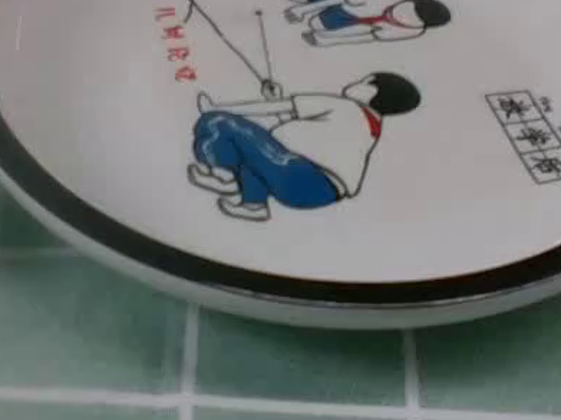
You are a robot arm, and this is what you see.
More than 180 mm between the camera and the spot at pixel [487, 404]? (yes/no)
Yes.
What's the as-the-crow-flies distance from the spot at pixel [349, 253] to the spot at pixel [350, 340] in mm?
23
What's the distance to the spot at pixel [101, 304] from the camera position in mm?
297
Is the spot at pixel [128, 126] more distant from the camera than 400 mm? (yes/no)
No.
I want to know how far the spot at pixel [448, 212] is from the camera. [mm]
319
